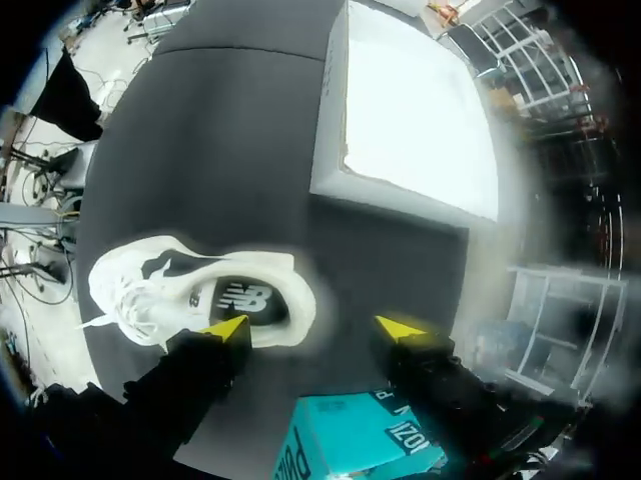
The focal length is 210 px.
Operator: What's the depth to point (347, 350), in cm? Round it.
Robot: Around 29 cm
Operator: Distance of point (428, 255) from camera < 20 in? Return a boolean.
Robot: True
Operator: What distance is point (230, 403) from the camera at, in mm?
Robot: Around 242 mm
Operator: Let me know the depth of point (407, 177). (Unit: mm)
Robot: Around 192 mm
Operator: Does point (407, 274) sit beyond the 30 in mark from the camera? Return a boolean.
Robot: False
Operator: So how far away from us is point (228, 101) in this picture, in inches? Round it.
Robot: Around 9 in
